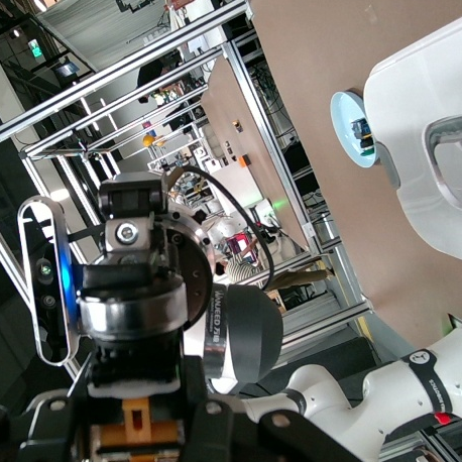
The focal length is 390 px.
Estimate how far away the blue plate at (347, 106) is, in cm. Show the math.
Physical span ~ 18.2 cm
Edges: (342, 92), (362, 167)
Span in the image = sqrt((362 - 342)**2 + (167 - 92)**2) = 78 px
Distance = focal length * physical span / span in the image = 390 * 18.2 / 78 = 91.0 cm
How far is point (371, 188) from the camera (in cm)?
97.0
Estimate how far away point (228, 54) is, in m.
1.974
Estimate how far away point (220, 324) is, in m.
0.343
